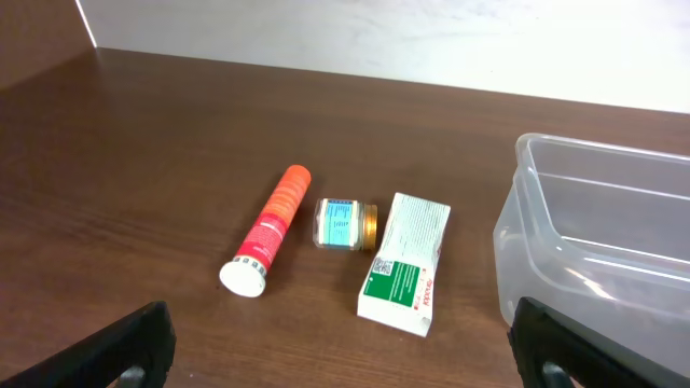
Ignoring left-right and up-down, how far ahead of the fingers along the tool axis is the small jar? 17.3 centimetres.
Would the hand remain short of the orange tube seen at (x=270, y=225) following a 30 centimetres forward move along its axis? Nope.
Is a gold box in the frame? Nope.
